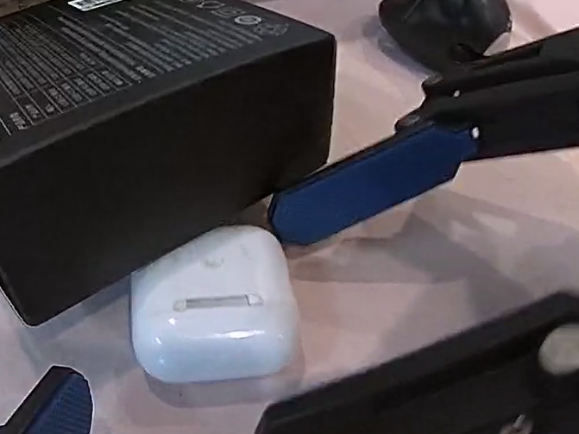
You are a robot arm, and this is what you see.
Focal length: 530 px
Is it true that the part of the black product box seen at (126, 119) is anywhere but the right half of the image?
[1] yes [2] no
1

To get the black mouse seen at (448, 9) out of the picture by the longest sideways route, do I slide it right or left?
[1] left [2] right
1

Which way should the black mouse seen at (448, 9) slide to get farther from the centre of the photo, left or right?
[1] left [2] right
2

